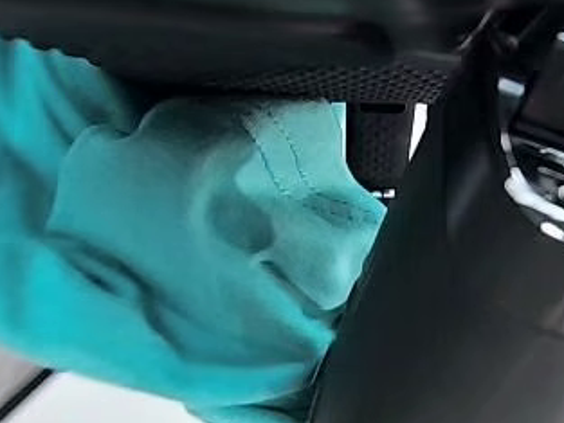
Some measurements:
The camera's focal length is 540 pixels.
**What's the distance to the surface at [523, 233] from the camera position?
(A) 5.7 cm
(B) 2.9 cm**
A

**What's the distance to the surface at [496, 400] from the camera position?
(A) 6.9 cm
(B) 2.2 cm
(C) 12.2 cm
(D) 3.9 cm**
A

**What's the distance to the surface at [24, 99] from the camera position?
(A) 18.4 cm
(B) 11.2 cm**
B

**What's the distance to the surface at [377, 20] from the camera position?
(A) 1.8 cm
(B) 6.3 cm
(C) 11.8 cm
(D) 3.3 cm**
B

